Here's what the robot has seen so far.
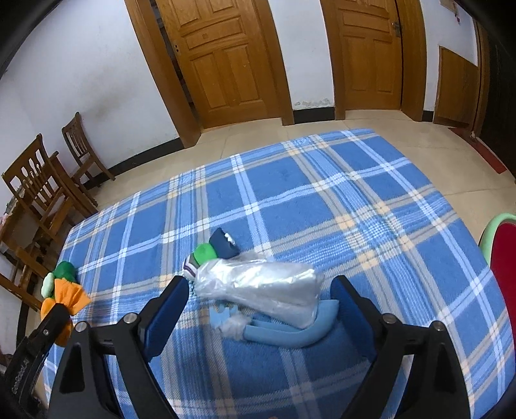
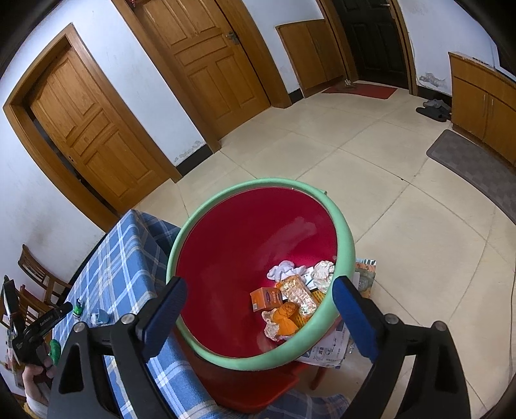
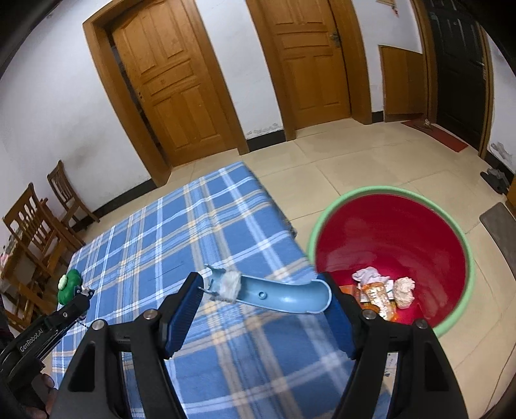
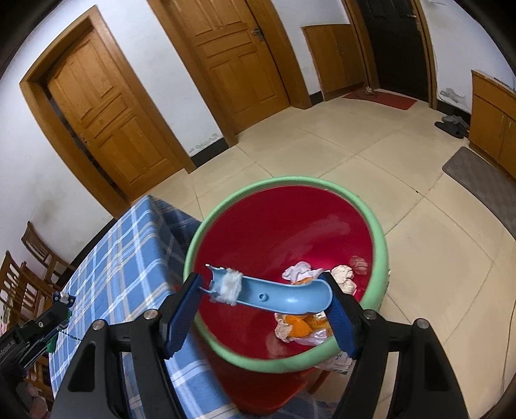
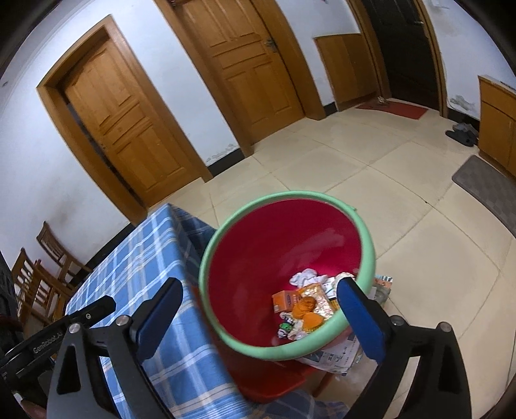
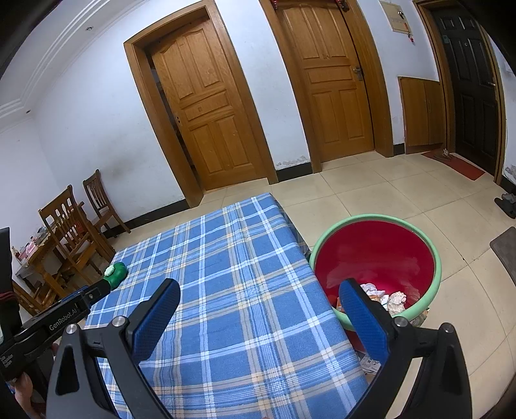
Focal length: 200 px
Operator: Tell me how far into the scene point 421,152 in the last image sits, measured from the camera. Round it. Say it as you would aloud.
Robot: one hundred sixty-three centimetres
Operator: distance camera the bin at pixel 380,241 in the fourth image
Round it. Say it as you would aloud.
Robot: fifteen centimetres
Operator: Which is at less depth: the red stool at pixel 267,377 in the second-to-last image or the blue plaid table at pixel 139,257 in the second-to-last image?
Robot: the red stool
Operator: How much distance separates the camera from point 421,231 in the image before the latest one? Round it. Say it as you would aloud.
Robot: sixty-five centimetres
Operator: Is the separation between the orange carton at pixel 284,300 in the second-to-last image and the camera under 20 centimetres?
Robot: no
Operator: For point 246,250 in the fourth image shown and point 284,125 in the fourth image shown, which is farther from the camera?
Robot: point 284,125 in the fourth image shown
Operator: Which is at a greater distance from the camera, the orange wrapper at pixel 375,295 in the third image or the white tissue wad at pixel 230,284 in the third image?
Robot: the orange wrapper
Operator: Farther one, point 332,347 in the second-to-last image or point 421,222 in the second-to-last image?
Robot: point 421,222 in the second-to-last image
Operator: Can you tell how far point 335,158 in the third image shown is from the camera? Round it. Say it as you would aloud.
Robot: one hundred thirty-three centimetres
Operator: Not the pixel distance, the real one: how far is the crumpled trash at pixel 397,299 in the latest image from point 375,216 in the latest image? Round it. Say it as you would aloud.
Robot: twenty-two centimetres
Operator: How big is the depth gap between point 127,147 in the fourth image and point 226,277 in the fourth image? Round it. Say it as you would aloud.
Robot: one hundred forty-two centimetres
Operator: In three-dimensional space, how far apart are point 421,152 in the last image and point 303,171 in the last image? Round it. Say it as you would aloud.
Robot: one hundred fifty-two centimetres
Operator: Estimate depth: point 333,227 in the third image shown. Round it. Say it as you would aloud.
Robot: twenty-nine centimetres
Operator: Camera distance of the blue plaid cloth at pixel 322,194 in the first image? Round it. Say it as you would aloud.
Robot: seventeen centimetres
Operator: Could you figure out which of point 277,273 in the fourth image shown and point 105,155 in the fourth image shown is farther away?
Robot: point 105,155 in the fourth image shown
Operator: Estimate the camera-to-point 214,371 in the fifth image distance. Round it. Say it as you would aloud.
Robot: fifteen centimetres
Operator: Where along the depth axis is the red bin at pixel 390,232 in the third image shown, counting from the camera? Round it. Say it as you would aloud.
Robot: thirty-one centimetres
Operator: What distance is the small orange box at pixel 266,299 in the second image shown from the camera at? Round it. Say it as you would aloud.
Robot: thirty-eight centimetres
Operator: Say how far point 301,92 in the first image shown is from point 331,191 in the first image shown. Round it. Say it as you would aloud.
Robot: one hundred forty-eight centimetres
